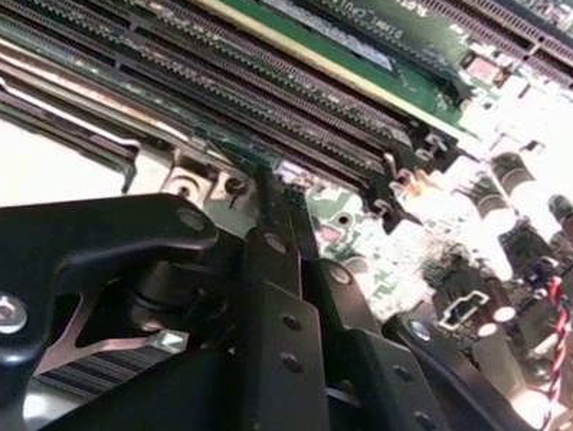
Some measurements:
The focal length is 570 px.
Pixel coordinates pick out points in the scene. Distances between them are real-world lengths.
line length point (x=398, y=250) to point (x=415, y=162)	0.037 meters
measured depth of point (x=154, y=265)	0.102 meters
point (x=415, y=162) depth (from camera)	0.144 meters
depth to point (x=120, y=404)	0.069 meters
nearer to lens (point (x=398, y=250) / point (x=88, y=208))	Point (x=88, y=208)
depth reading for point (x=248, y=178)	0.155 meters
